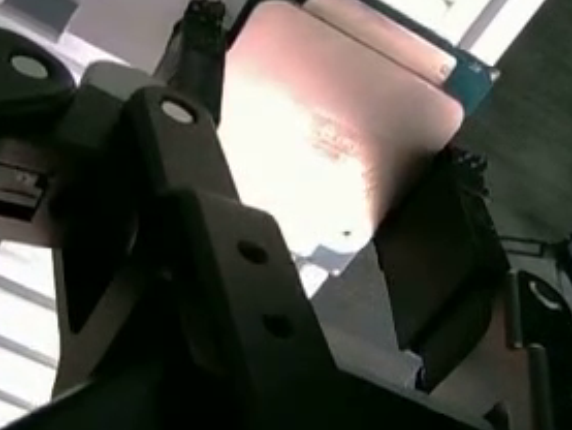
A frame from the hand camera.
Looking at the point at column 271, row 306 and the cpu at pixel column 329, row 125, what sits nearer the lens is the point at column 271, row 306.
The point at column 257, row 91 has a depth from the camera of 137 mm.
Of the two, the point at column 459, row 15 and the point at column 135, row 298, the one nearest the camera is the point at column 135, row 298.
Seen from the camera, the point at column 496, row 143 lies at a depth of 1400 mm.
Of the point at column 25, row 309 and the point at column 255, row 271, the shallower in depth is the point at column 255, row 271.
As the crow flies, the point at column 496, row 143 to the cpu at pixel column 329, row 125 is 1310 mm.
